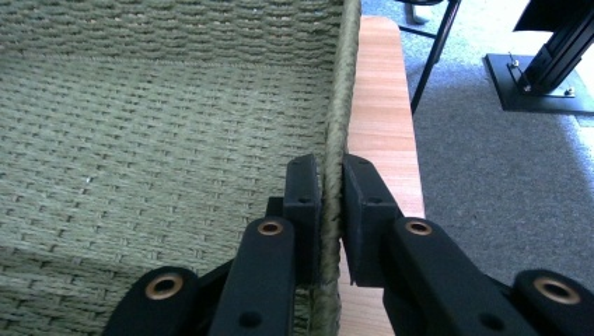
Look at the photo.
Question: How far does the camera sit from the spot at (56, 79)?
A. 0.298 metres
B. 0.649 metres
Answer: A

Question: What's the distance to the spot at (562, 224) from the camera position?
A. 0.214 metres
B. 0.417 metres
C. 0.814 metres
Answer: C

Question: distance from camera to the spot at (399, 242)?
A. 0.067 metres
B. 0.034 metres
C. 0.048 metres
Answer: A

